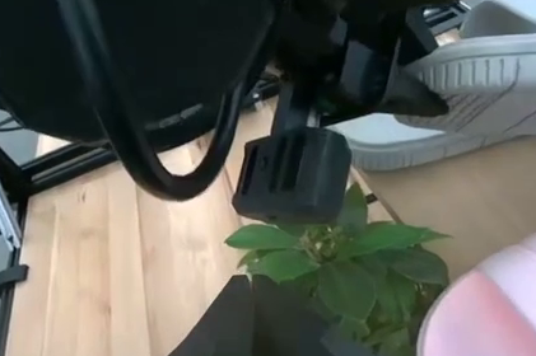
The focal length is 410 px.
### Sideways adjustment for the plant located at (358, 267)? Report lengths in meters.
0.071 m to the right

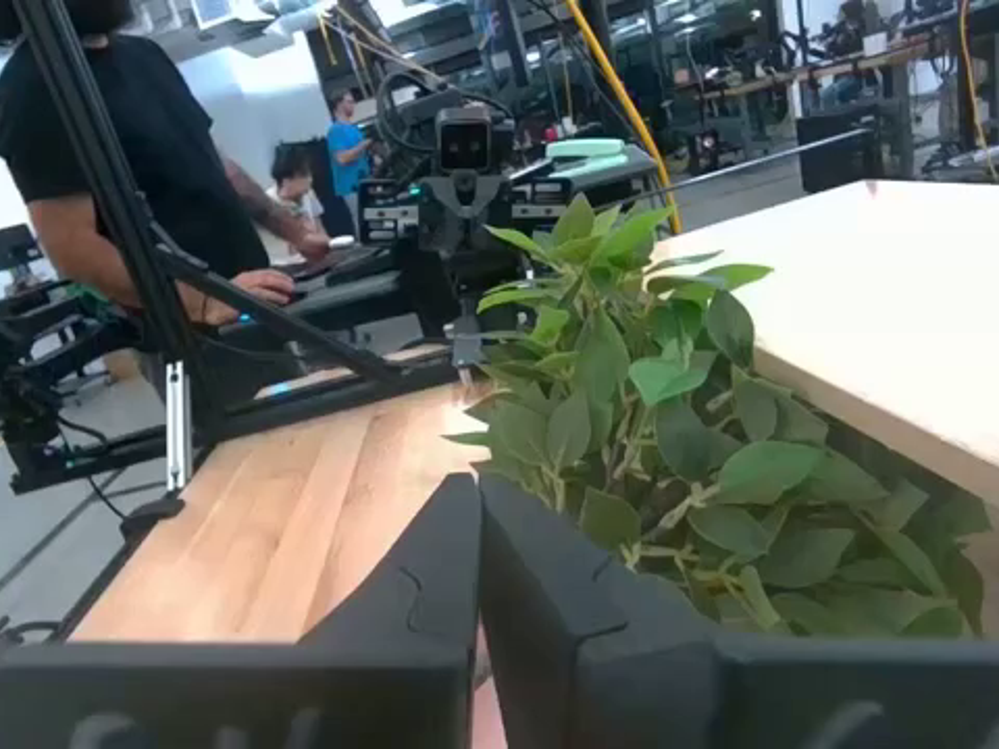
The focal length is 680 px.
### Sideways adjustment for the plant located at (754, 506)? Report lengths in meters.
0.104 m to the right

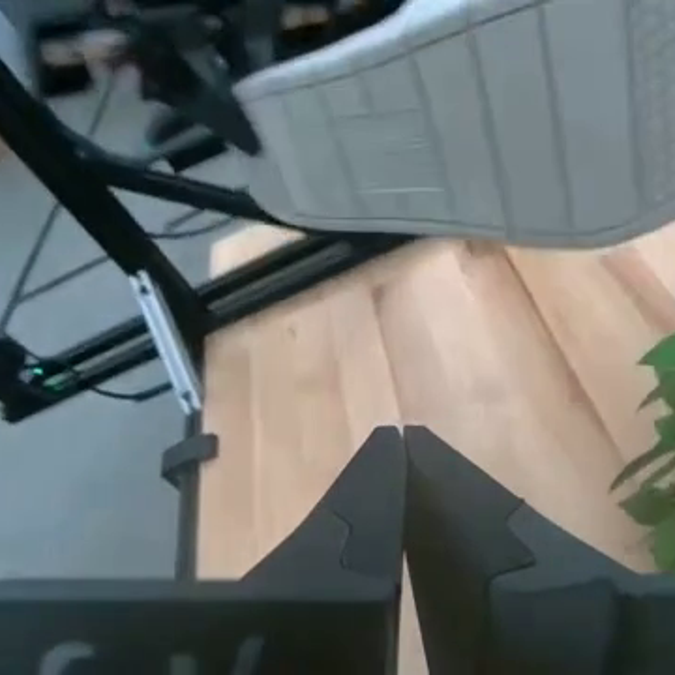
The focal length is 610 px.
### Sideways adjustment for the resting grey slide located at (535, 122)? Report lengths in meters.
0.054 m to the right

